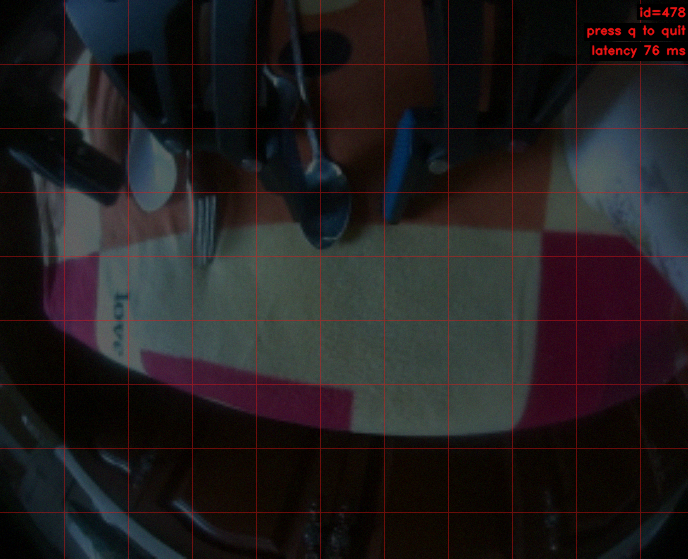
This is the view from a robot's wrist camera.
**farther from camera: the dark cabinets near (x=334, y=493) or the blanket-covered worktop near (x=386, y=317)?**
dark cabinets

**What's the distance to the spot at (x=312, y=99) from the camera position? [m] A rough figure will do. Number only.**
0.11

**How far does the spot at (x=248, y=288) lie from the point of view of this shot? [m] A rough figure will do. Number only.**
0.14

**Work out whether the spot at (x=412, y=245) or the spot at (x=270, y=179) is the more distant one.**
spot at (x=412, y=245)

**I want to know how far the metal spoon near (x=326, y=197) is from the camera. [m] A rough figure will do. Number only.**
0.12

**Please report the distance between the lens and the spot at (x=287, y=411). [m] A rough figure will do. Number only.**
0.13

